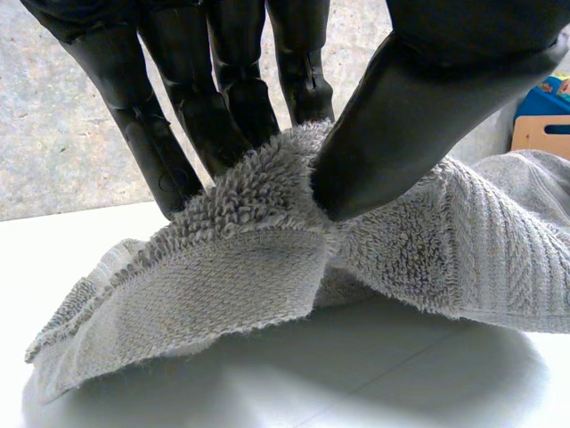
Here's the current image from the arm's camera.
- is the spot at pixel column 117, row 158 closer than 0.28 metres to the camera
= No.
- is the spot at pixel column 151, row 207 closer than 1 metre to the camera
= Yes.
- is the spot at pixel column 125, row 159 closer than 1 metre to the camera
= Yes.
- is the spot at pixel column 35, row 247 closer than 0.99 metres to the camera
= Yes.
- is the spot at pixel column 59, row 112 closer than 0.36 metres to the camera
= No.
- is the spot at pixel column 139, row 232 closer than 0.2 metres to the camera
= No.
